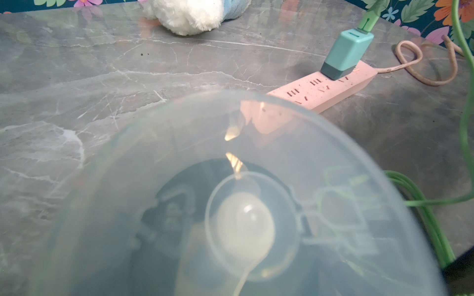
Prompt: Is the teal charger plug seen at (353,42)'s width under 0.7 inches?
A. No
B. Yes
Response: A

